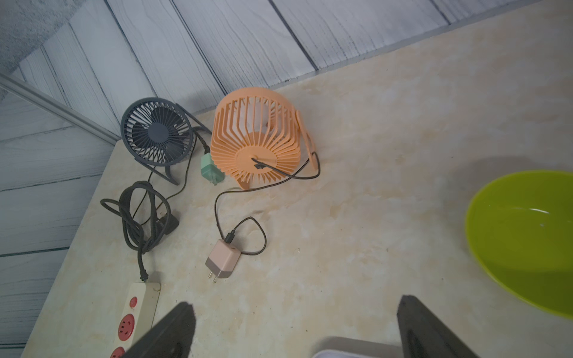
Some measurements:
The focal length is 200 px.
Q: Compute the depth of the spot at (456,290) in camera coordinates.
(A) 20.9 cm
(B) 37.5 cm
A: A
Q: From this vantage point, how far off is the spot at (174,78)?
(A) 360.4 cm
(B) 46.8 cm
(C) 182.5 cm
(D) 92.4 cm
A: B
Q: How far is the spot at (203,34) from where the picture was taken?
(A) 68.0 cm
(B) 38.3 cm
(C) 21.5 cm
A: B
Q: Out of the spot at (496,198) and the spot at (64,125), which is closer in?
(A) the spot at (64,125)
(B) the spot at (496,198)
A: B
Q: What distance separates the spot at (292,58) from the camera?
(A) 86.4 cm
(B) 40.8 cm
A: B
Q: what is distance of the spot at (459,152) to the camera
(A) 25.3 cm
(B) 51.7 cm
(C) 12.4 cm
(D) 6.0 cm
A: A
